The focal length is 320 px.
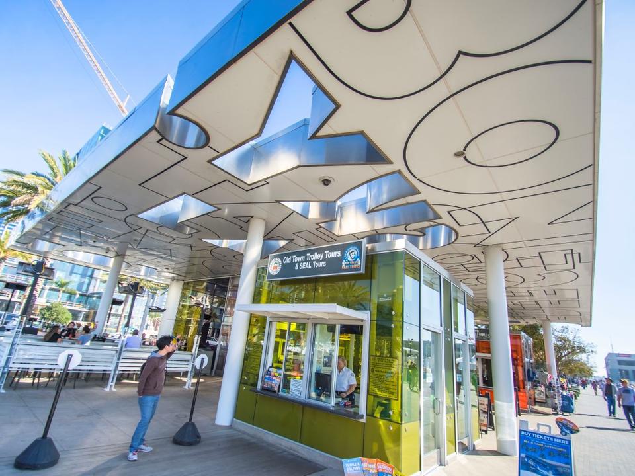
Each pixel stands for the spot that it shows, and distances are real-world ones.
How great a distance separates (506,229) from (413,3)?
24.2ft

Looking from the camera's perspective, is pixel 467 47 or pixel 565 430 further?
pixel 565 430

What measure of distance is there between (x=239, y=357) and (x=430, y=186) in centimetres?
637

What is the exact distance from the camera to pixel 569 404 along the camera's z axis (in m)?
16.9

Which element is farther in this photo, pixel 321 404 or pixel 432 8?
pixel 321 404

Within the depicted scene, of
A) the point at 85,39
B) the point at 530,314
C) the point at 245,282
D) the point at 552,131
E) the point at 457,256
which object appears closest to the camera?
the point at 552,131

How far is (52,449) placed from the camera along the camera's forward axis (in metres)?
4.34

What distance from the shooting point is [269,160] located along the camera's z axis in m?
7.22

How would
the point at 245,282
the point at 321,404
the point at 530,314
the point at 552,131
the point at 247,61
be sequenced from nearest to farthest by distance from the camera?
the point at 247,61 → the point at 552,131 → the point at 321,404 → the point at 245,282 → the point at 530,314

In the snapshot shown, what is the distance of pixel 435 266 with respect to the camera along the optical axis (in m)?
7.61

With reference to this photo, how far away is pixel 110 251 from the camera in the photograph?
1786cm

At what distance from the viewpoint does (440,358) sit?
23.9ft

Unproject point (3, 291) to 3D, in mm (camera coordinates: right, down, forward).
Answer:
(-46446, 7984, 45414)

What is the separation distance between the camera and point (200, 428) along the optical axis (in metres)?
7.18

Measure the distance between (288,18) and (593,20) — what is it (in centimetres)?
316

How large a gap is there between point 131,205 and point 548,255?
44.5 feet

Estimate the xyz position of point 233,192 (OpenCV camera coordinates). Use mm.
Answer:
(-2219, -1209, 8358)

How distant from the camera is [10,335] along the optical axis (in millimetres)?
8538

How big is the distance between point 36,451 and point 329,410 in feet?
14.4

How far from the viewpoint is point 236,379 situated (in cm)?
817

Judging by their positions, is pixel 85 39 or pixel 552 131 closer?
pixel 552 131

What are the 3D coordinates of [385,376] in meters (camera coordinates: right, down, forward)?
(1.20, 2.48, 5.79)

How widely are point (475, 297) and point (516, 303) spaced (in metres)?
2.24
